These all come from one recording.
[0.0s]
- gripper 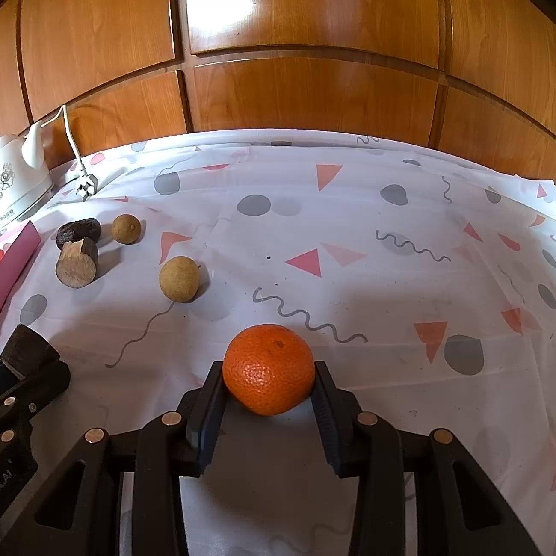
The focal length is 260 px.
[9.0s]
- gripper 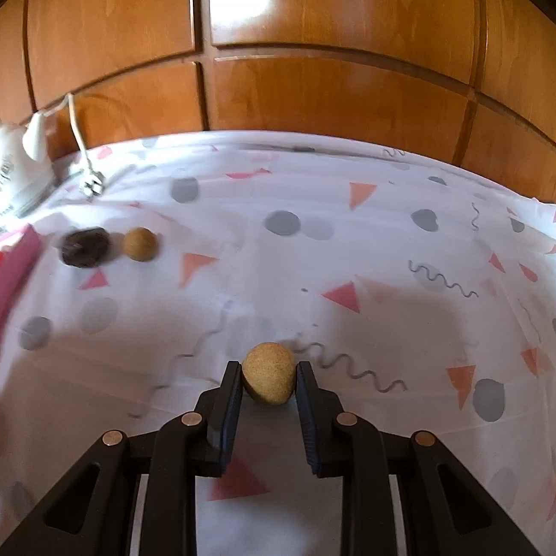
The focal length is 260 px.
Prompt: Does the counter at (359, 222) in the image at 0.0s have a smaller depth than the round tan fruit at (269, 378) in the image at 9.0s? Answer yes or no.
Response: no

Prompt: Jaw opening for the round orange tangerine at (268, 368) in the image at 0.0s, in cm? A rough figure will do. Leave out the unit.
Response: 4

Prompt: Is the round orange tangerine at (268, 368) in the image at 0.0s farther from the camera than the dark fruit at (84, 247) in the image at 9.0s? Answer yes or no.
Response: no

